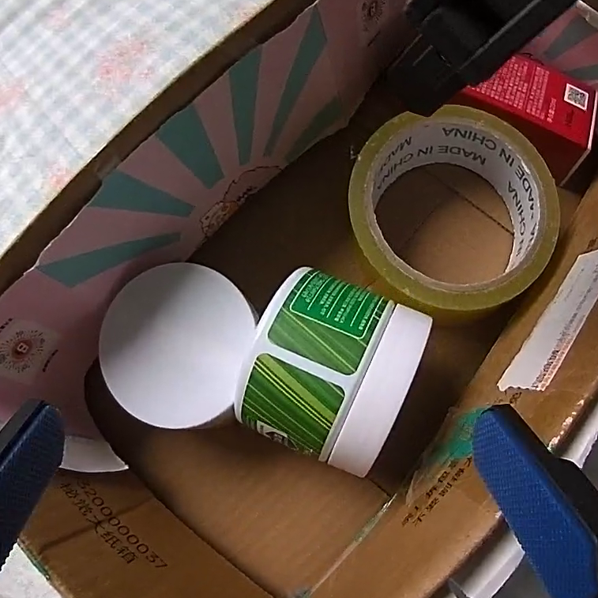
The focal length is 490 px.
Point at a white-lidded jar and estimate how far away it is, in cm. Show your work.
Position in the image: (333, 359)
Edge pixels: (295, 450), (362, 288)
Span in the image = √((362 - 295)² + (450 - 288)²) = 175 px
Actual span ≈ 6.4 cm
Distance = focal length × actual span / span in the image = 490 × 6.4 / 175 = 17.9 cm
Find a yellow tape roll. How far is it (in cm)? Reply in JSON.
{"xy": [460, 135], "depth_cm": 21.4}
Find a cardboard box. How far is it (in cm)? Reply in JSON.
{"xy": [237, 566], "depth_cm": 20.3}
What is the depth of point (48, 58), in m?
0.328
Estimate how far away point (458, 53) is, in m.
0.077
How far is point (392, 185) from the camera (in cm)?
24.6
